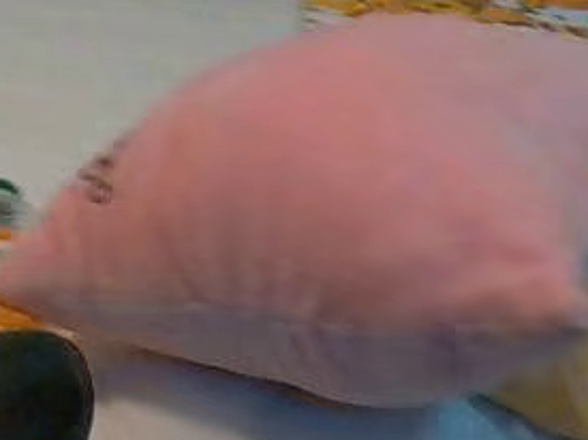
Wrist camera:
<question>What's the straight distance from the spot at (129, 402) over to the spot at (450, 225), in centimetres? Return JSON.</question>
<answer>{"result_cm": 18.4}</answer>
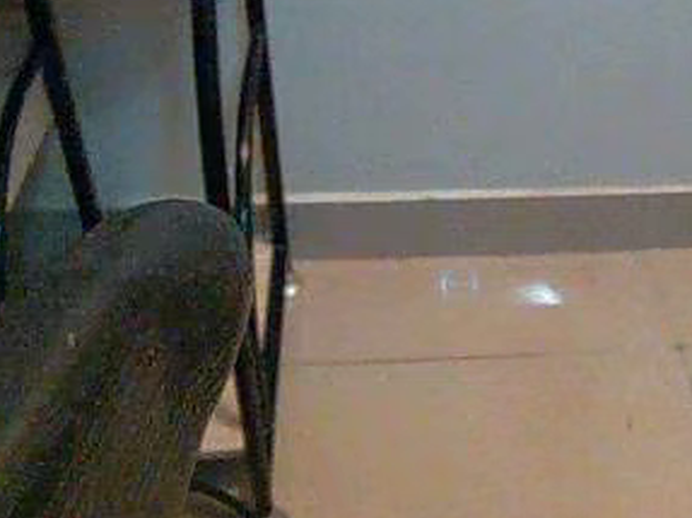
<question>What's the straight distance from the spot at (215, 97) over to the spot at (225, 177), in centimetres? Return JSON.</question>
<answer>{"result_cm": 6.2}</answer>
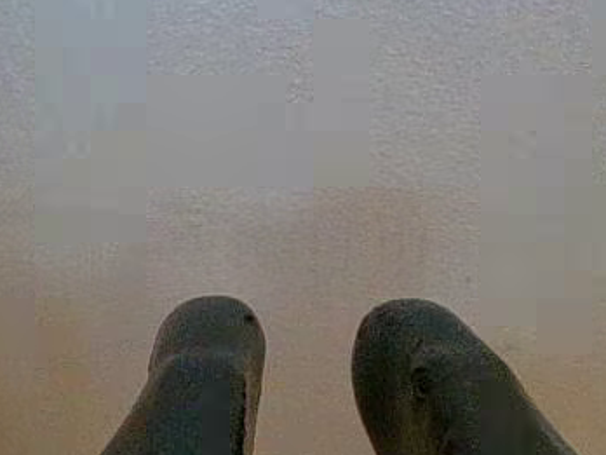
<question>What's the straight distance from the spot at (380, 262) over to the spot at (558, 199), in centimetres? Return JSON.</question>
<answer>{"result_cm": 7.5}</answer>
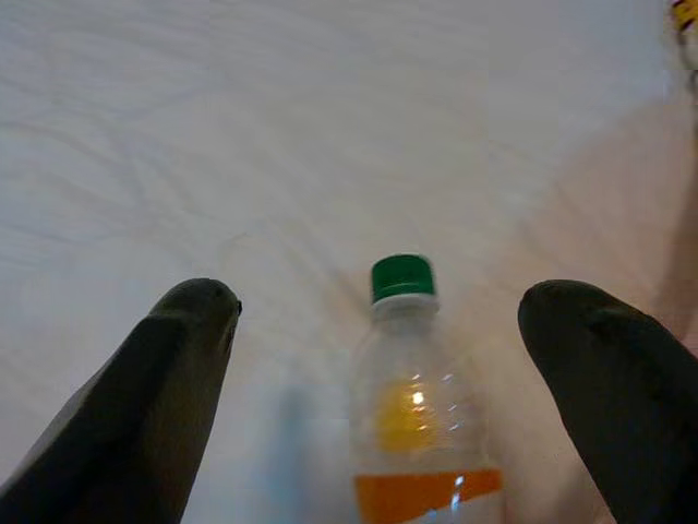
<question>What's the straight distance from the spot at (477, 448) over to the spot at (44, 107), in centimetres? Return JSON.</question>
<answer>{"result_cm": 31.6}</answer>
